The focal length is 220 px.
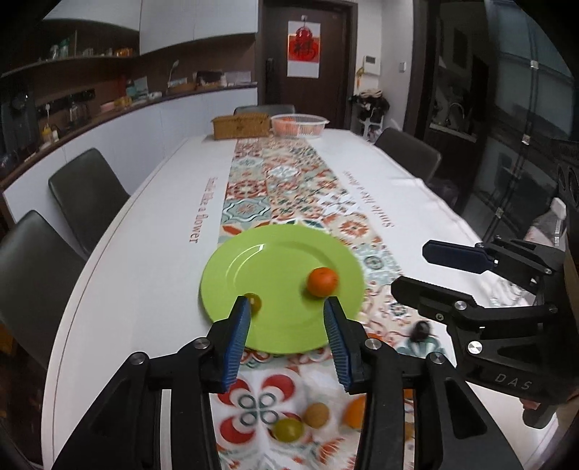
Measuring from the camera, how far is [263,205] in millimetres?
461

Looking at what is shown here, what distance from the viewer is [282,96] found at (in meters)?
1.938

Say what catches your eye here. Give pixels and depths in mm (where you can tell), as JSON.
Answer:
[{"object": "wicker box", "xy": [240, 125], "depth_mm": 863}, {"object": "green plate", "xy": [274, 253], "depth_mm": 346}, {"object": "yellow-green fruit", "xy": [287, 429], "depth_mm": 150}, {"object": "white basket", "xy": [300, 124], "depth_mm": 866}, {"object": "small green tomato", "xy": [253, 302]}]

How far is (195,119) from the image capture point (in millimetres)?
1568

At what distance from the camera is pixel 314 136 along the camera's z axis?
924 mm

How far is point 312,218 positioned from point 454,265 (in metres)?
0.316

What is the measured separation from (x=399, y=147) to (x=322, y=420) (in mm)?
891

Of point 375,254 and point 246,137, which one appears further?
point 246,137

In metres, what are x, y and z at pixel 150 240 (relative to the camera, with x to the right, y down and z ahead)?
(-0.265, -0.010, 0.376)

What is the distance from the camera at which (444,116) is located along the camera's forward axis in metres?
1.881

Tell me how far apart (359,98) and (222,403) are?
7.783 feet

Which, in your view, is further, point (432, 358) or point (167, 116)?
point (167, 116)

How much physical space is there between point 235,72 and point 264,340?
2.164 m

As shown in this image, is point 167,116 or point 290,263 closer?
point 290,263

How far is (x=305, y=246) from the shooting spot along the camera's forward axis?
350mm

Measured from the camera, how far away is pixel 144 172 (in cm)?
131.9

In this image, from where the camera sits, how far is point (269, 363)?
8.75 inches

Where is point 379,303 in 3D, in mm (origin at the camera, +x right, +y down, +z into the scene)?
(128, 80, 282)
